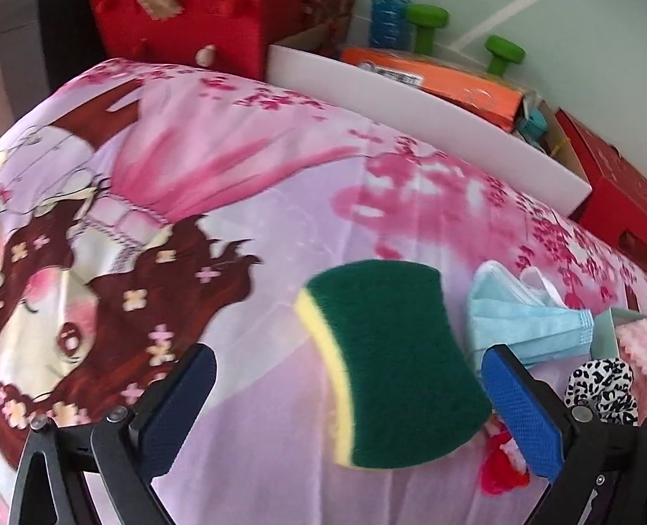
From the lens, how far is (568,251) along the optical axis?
0.779 feet

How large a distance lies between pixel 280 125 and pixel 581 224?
0.403 metres

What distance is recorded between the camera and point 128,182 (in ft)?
0.610

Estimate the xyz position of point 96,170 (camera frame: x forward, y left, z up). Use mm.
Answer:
(182, 168, 66)

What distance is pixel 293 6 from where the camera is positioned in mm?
280

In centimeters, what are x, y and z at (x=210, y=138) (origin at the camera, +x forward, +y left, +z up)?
(22.6, 9.1, 9.7)

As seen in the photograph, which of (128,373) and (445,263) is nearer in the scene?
(128,373)

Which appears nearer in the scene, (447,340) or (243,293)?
(447,340)

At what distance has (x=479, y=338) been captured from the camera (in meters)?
0.151

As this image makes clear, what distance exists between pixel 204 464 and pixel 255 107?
275 millimetres

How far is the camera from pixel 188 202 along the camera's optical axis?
18.8 cm

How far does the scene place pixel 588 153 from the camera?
32.7 cm

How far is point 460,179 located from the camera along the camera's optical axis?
259mm

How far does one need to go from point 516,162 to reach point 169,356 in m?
0.348

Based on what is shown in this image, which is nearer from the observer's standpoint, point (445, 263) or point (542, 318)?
point (542, 318)

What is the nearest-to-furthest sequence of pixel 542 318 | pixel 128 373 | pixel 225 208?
pixel 128 373 → pixel 542 318 → pixel 225 208

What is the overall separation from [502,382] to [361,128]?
9.74 inches

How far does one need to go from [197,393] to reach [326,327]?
6.0cm

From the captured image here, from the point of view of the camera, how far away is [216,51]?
0.981 ft

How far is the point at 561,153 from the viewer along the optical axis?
0.341 m

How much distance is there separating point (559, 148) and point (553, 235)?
0.717ft

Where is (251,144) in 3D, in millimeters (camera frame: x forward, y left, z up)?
(229, 57, 91)

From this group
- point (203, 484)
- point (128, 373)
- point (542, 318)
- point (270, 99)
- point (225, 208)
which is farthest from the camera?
point (270, 99)
